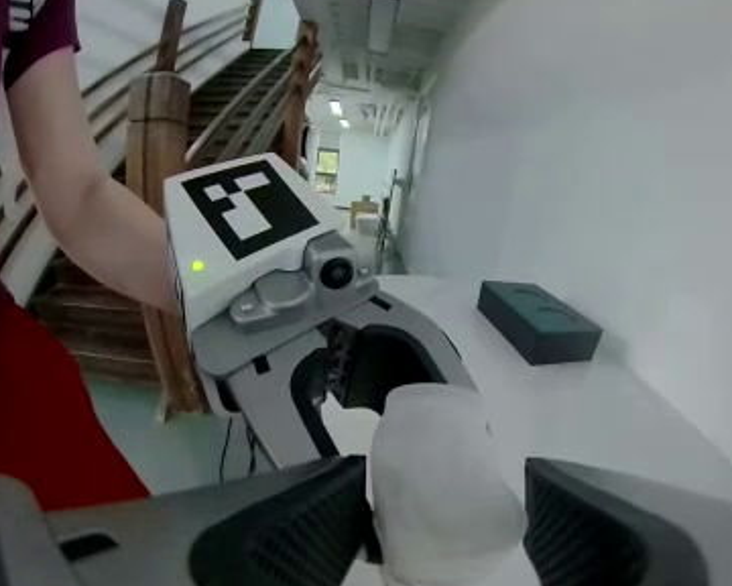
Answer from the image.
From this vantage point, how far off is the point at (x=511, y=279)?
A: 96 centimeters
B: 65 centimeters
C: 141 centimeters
A
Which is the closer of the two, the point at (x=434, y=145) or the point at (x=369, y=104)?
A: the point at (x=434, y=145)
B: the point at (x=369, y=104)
A
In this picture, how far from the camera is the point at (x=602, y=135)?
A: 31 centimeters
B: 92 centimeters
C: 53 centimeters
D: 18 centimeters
C
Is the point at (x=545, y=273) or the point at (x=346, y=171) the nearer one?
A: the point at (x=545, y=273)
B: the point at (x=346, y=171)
A
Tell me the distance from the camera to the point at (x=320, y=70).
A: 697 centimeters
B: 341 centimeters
B
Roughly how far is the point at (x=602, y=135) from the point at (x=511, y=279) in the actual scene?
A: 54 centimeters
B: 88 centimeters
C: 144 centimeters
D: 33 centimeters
A
